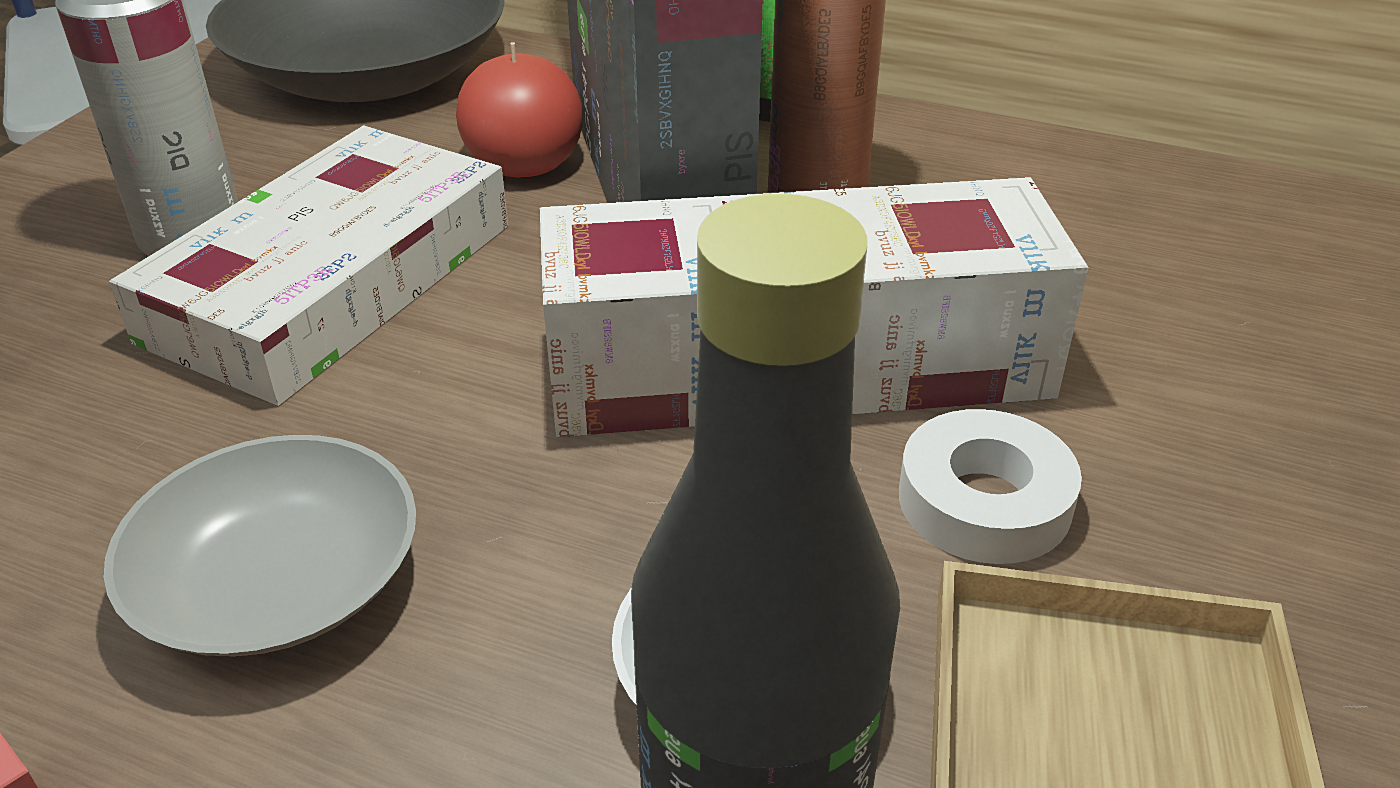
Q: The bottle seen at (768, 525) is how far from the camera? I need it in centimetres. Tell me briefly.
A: It's about 24.2 centimeters away.
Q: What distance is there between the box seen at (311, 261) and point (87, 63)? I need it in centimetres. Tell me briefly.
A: That's roughly 13.3 centimeters.
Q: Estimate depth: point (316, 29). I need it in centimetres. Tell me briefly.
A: Approximately 82.7 centimeters.
